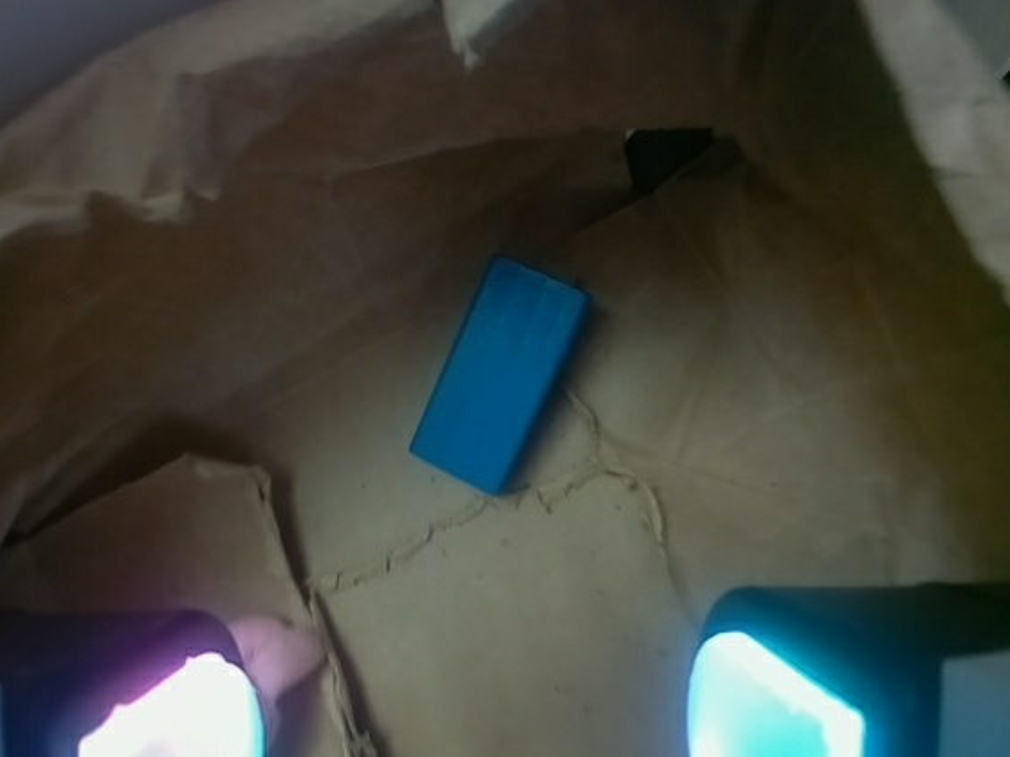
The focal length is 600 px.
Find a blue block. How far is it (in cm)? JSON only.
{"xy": [502, 375], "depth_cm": 17.8}
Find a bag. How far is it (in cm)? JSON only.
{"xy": [763, 359], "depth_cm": 18.1}
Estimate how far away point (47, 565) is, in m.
0.19
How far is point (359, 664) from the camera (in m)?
0.18
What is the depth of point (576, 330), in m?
0.17
